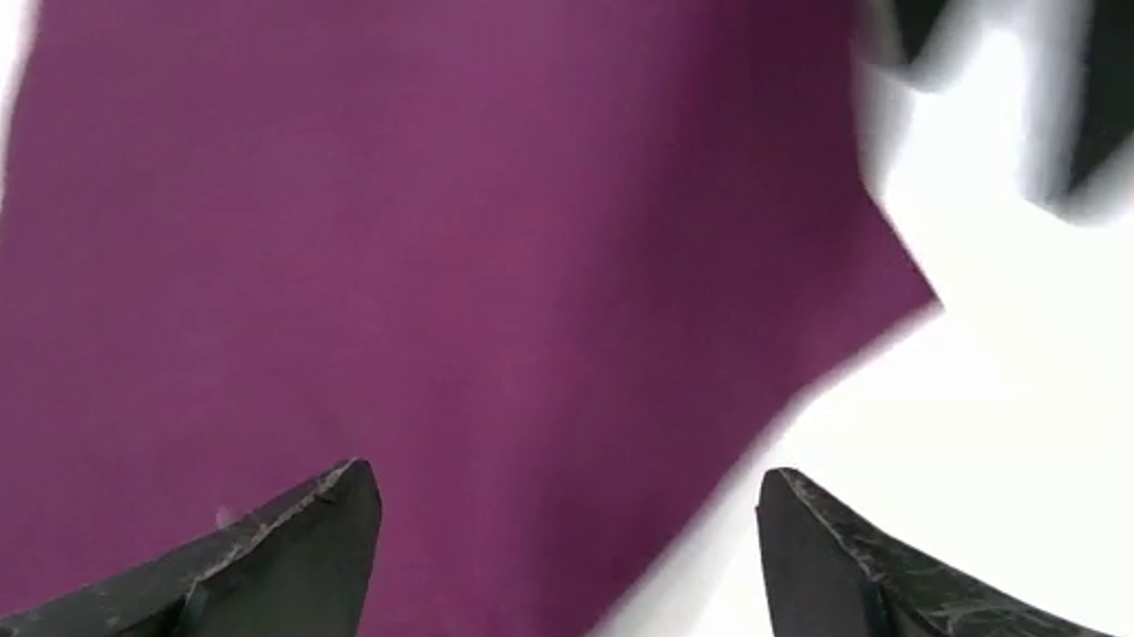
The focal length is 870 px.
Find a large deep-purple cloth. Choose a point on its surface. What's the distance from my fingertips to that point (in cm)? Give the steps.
Where the fingertips would meet: at (563, 487), depth ~ 14.9 cm
Large deep-purple cloth: at (437, 166), depth ~ 22.5 cm
Forward = object depth - fingertip depth = 22.5 - 14.9 = 7.6 cm
Right of the fingertips ~ -3.5 cm
Down from the fingertips ~ -7.5 cm
Straight-line distance = sqrt(forward**2 + right**2 + down**2) = sqrt(7.6**2 + (-3.5)**2 + (-7.5)**2) = 11.2 cm
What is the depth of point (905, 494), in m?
0.267
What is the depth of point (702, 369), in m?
0.231
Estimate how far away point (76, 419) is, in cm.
24.7
